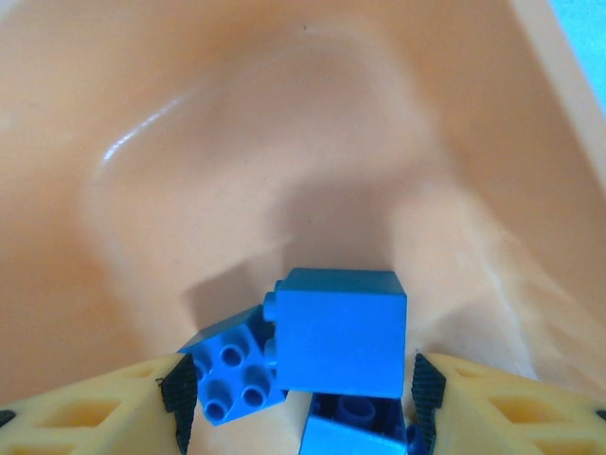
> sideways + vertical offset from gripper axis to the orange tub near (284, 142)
0.7 centimeters left, 4.3 centimeters up
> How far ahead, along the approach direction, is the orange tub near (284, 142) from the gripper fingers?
6.7 centimeters
